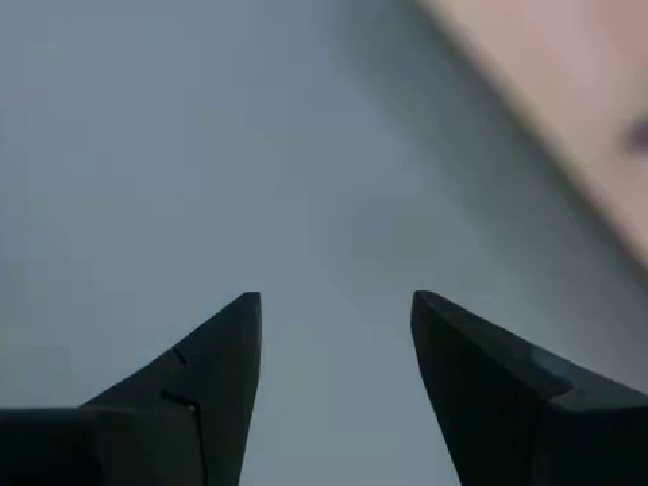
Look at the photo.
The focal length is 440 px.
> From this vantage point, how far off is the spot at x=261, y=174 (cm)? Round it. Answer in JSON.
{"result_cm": 32}
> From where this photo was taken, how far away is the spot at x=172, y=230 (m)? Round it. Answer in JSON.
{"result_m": 0.33}
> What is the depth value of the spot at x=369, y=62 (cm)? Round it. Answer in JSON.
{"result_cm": 31}
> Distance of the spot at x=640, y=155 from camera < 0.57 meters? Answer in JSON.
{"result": true}
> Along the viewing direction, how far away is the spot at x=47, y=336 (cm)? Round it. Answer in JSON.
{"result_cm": 35}
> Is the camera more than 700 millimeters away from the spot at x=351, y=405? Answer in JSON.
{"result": false}
